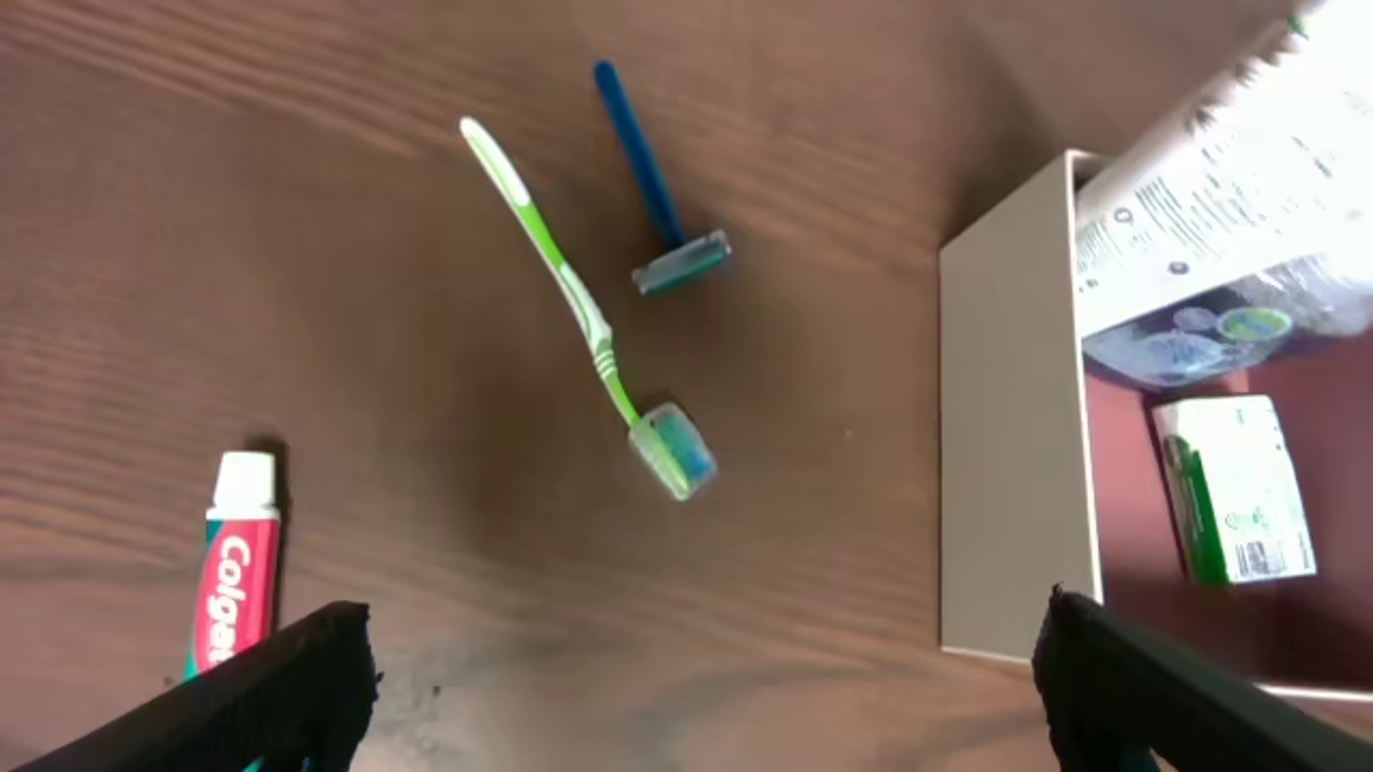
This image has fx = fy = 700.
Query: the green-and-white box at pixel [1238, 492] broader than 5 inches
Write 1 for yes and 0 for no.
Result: 0
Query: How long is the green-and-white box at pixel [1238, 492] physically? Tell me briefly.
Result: Roughly 3.4 inches.
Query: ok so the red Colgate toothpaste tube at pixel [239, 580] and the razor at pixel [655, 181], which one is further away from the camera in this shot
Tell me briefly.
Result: the razor
